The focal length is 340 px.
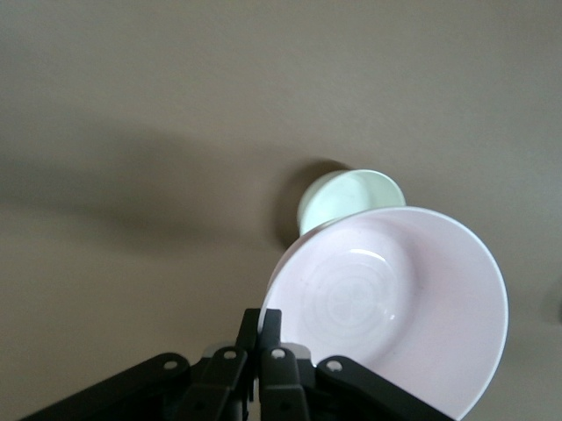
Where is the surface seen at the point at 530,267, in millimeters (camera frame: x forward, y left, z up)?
(520, -381, -83)

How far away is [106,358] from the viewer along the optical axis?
37.0 centimetres

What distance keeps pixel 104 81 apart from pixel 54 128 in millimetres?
58

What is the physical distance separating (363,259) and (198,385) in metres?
0.11

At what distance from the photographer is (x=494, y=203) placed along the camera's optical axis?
45.3cm

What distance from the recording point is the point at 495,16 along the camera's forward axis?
361 mm

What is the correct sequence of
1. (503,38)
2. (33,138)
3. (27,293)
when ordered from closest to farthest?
1. (33,138)
2. (27,293)
3. (503,38)

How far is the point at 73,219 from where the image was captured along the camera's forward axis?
31.2cm

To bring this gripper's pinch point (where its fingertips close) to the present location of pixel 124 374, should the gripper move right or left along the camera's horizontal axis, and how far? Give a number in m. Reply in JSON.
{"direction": "left", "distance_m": 0.039}

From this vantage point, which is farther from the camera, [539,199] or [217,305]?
[539,199]

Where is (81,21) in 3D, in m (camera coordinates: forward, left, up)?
(0.263, 0.158, 0.151)

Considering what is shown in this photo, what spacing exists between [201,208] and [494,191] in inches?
14.85

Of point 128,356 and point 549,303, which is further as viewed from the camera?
point 549,303

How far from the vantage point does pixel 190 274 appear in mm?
364

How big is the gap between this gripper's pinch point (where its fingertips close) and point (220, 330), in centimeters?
25.5

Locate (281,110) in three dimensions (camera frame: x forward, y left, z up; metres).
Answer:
(0.331, 0.002, 0.102)

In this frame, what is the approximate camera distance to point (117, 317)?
14.06 inches

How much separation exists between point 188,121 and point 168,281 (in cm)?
16.7

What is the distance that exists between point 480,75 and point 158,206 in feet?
1.24

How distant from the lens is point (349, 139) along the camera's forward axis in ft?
1.19

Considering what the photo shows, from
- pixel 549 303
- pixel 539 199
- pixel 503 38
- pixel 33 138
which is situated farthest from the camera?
pixel 549 303

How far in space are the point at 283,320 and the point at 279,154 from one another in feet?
0.67

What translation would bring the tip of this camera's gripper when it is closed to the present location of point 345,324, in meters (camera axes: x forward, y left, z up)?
(0.026, -0.045, 0.001)

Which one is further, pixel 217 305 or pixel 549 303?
pixel 549 303

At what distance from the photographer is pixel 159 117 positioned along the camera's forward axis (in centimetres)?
30.3

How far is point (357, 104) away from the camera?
351mm

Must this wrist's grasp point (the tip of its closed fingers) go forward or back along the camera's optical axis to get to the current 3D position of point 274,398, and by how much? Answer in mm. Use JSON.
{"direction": "back", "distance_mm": 75}
